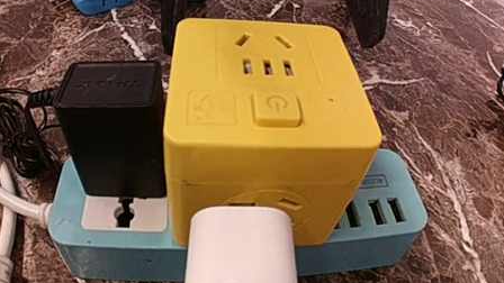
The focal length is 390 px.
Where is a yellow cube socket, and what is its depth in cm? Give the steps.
Position in the image: (271, 127)
Endpoints: (164, 132), (379, 132)
Size in pixels = 379 - 164 = 215 px
True size ≈ 5.7 cm
Distance from the camera = focal length * true size / size in pixels = 390 * 5.7 / 215 = 10.3 cm
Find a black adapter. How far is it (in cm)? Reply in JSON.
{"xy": [109, 102], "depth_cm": 11.9}
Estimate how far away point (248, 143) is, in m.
0.095
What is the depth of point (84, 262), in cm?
13.6
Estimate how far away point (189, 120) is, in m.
0.098
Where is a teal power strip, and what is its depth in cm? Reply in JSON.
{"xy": [384, 219], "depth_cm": 14.9}
